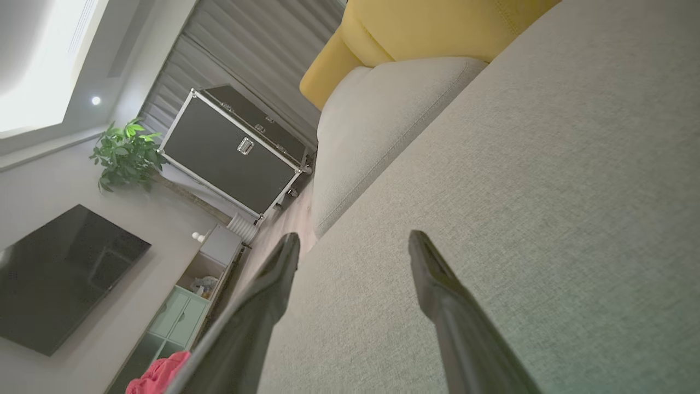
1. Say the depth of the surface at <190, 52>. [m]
I'd say 3.18 m.
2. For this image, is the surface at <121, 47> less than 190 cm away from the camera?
no
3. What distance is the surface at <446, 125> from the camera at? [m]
Looks like 0.35 m.
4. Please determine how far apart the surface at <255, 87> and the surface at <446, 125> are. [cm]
Just about 367 cm.
